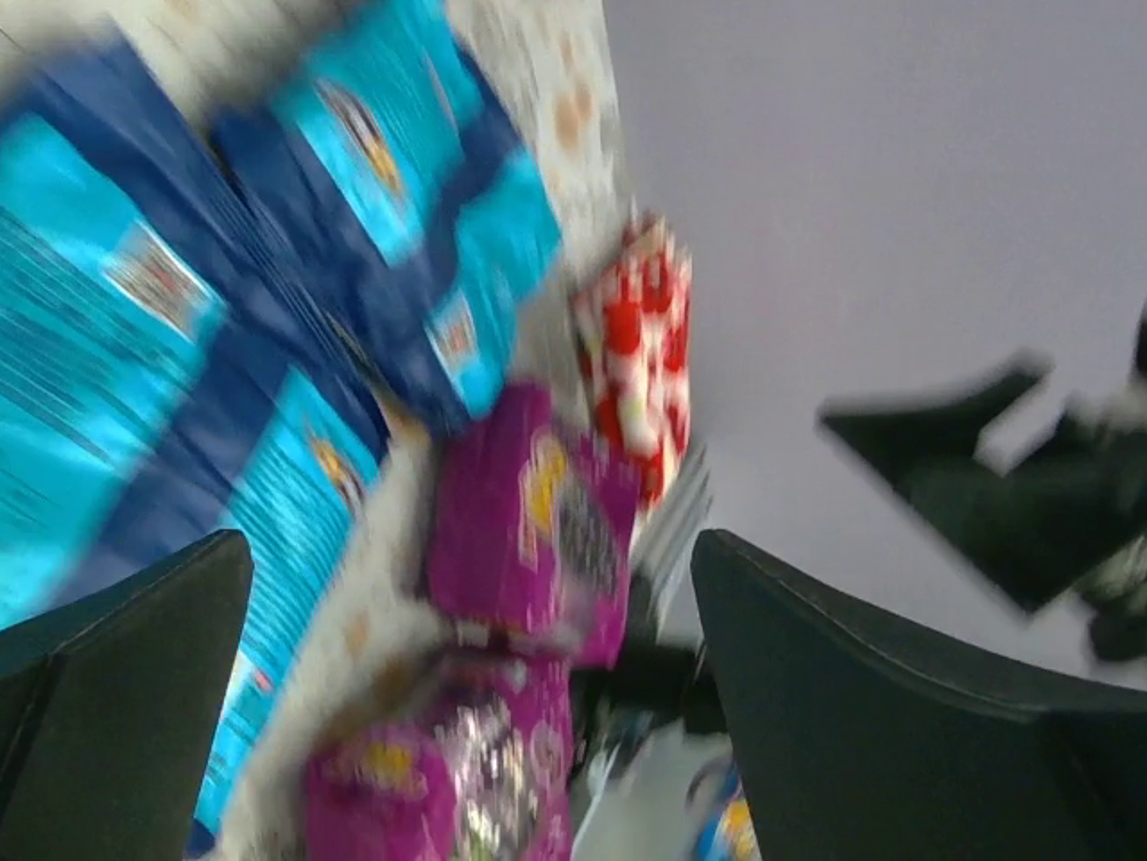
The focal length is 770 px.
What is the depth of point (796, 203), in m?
0.681
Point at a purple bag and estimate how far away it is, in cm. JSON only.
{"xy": [527, 569], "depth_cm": 38.0}
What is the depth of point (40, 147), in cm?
22.4
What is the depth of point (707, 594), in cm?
14.0
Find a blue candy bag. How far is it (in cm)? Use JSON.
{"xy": [379, 160], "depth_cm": 30.3}
